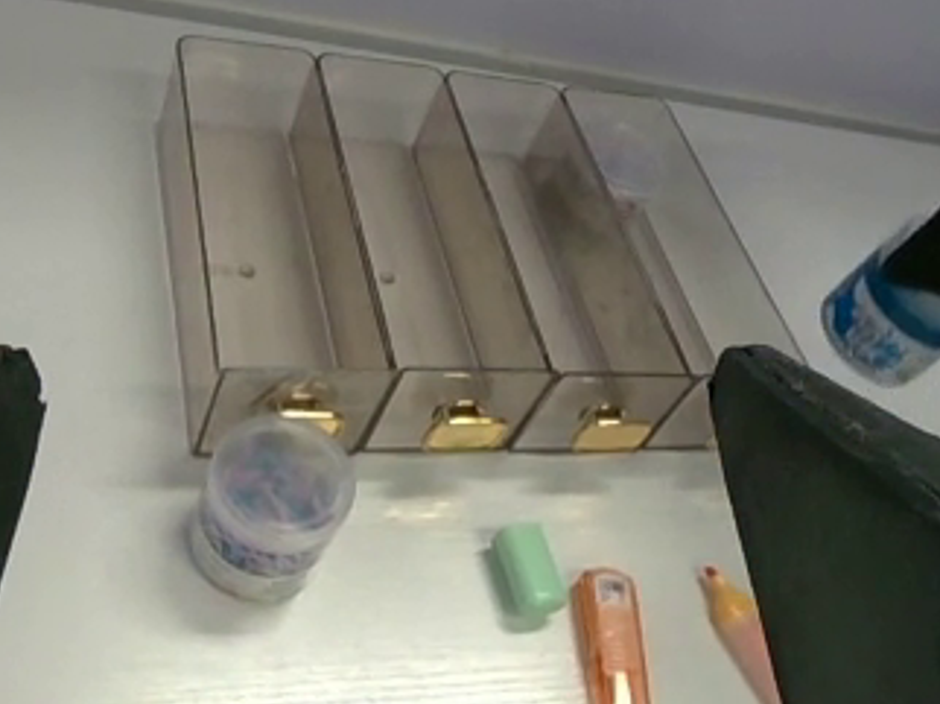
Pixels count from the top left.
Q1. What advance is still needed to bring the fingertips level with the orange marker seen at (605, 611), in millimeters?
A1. ~109 millimeters

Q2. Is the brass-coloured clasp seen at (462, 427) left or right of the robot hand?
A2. right

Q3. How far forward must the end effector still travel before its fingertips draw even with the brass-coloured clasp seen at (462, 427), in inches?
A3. ~7.2 inches

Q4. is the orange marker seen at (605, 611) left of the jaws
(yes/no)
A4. no

